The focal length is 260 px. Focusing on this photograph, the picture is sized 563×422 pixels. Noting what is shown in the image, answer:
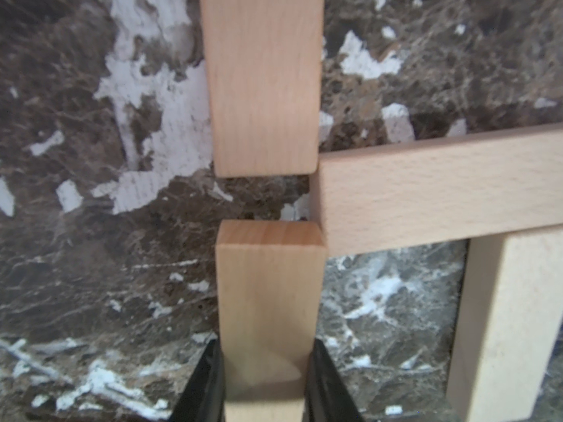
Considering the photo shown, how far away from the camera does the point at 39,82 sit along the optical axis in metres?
0.068

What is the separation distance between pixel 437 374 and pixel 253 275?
111 millimetres

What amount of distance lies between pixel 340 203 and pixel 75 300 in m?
0.100

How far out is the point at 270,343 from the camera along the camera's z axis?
0.267 ft

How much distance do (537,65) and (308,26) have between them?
7.8 centimetres

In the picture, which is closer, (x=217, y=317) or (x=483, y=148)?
(x=483, y=148)

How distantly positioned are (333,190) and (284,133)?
2.1cm

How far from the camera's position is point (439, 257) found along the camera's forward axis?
0.104m

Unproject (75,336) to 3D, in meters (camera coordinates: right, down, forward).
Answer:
(-0.080, 0.046, 0.095)

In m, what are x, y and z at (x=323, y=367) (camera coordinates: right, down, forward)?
(0.013, 0.045, 0.080)

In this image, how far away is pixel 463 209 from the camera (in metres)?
0.082

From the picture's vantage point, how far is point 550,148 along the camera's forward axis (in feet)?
0.260

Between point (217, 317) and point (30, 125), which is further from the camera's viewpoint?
point (217, 317)

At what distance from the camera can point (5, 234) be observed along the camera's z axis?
8.0cm

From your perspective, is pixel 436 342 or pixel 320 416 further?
pixel 436 342

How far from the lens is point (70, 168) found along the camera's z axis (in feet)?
0.251

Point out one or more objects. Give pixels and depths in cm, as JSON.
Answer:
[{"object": "block", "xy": [268, 289], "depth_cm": 7.3}]

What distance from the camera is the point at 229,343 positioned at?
8.0cm
